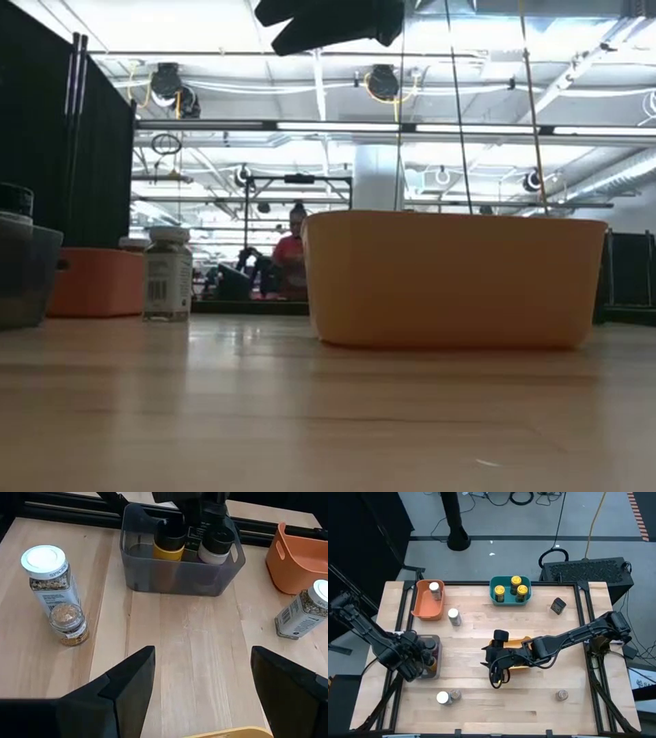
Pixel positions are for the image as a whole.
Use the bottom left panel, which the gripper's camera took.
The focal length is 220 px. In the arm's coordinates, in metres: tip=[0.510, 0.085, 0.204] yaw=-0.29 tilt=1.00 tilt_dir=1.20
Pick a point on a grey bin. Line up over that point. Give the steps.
Grey bin: pixel (166, 578)
Spot straight below the gripper: (169, 729)
Gap right in the picture ≈ -0.017 m
Gap up in the picture ≈ 0.208 m
Picture right, in the arm's axes = (cos(yaw), sin(yaw)) = (cos(-0.29), sin(-0.29)) = (0.958, -0.286)
Picture up, in the arm's axes = (-sin(yaw), cos(yaw)) = (0.286, 0.958)
Move = gap right * picture right + gap up * picture up = -0.017 * (0.958, -0.286) + 0.208 * (0.286, 0.958) = (0.043, 0.204) m
New position = tip + move = (0.510, 0.085) + (0.043, 0.204) = (0.553, 0.289) m
Length of the move = sqrt(0.043^2 + 0.204^2) = 0.208 m
Lined up before the move (within 0.02 m)? 0.208 >= 0.02, so no
